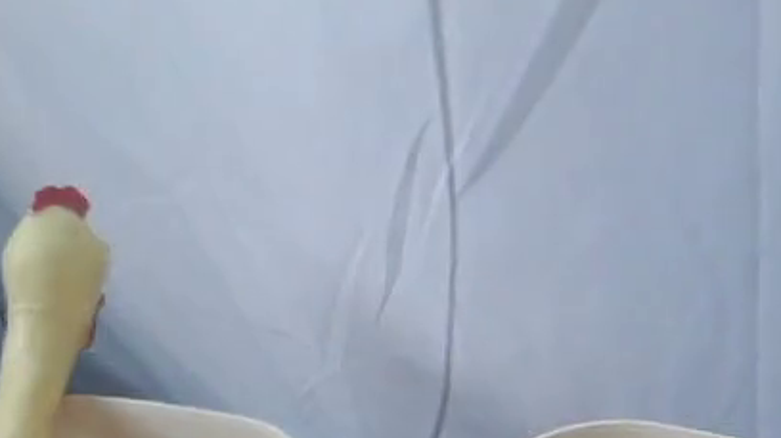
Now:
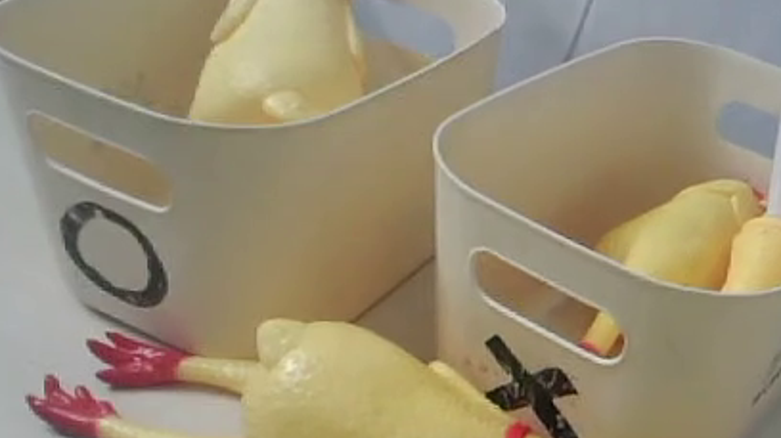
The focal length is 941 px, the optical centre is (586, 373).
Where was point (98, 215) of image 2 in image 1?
out of view
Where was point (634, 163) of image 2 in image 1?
out of view
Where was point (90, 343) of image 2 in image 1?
out of view
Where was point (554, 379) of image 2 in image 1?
out of view
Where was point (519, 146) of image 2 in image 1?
out of view
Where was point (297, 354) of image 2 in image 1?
out of view
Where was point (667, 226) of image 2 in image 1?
out of view
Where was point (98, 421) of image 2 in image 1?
out of view
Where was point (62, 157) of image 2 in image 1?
out of view
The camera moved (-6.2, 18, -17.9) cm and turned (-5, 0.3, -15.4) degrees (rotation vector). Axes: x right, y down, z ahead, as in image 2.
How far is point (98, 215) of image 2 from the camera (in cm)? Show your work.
Same point in image 1: out of view, so can't triangulate
Depth ≈ 44.1 cm
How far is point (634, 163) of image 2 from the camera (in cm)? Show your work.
Same point in image 1: out of view, so can't triangulate
Depth ≈ 57.9 cm
